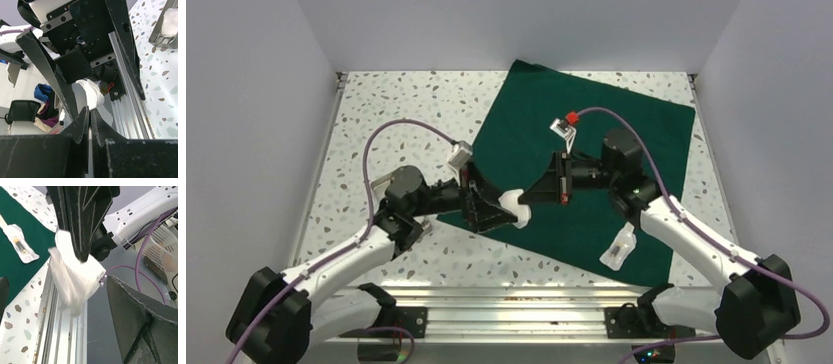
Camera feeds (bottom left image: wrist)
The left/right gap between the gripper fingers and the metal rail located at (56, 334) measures 1.7 centimeters to the left.
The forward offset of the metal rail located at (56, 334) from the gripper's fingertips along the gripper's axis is 4.7 centimeters.
